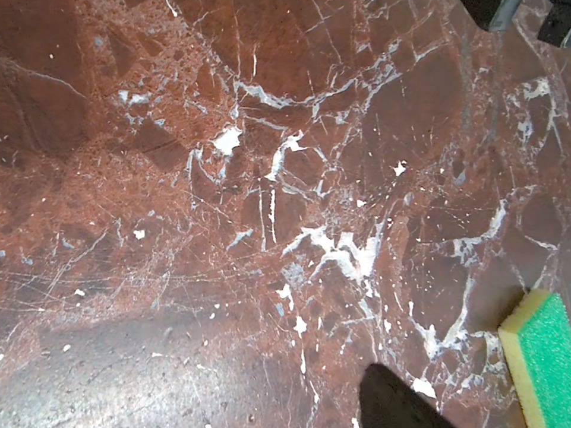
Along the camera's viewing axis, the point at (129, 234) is 8.2 in out.
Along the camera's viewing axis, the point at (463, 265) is 15.8 in out.
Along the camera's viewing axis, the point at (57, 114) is 7.0 in out.
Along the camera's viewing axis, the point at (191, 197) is 9.1 in out.
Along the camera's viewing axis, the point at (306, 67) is 11.3 in out.
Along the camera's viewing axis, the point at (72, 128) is 7.3 in out.
